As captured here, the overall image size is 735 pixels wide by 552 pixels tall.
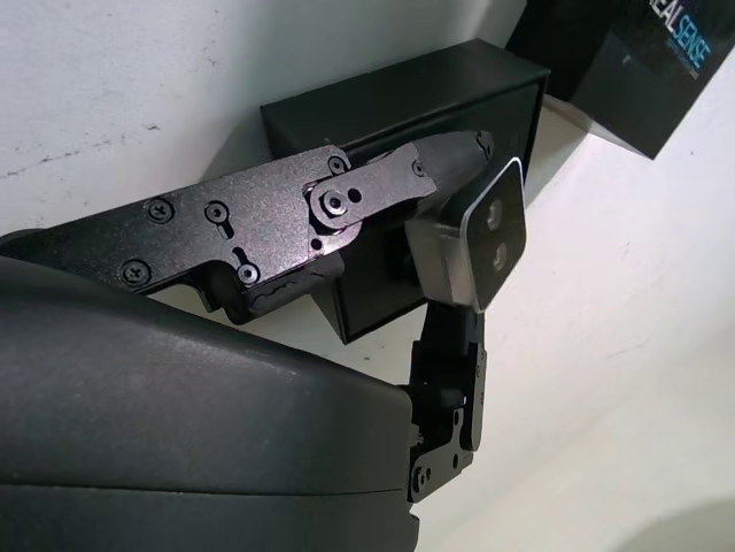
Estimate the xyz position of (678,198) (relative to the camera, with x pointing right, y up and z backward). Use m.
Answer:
(0.220, 0.057, -0.327)

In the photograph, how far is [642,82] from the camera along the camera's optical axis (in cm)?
16.9

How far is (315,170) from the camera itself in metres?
0.089

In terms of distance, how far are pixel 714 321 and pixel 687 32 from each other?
55.6 cm

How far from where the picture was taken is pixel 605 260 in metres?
0.326

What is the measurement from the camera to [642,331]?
46.3 centimetres

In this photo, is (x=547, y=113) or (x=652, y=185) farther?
(x=652, y=185)

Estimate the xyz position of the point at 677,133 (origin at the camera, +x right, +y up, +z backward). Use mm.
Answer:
(186, 89, -277)

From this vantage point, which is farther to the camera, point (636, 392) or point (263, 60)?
point (636, 392)

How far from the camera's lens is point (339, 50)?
14.5 cm

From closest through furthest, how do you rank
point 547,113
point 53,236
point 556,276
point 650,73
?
point 53,236, point 650,73, point 547,113, point 556,276

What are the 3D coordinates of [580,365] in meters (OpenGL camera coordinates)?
(0.193, -0.083, -0.427)

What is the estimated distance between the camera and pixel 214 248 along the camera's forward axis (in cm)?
7.7

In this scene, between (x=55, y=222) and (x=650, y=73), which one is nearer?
(x=55, y=222)

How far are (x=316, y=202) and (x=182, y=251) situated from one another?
26 mm

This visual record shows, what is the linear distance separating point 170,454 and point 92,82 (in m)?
0.108

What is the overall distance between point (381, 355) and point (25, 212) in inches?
6.90

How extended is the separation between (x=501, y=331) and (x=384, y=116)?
0.216m

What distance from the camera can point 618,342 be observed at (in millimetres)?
444

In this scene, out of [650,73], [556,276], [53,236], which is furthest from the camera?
[556,276]

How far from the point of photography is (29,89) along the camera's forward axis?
112 millimetres

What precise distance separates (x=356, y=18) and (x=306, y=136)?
47 millimetres

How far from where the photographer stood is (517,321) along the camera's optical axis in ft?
1.024
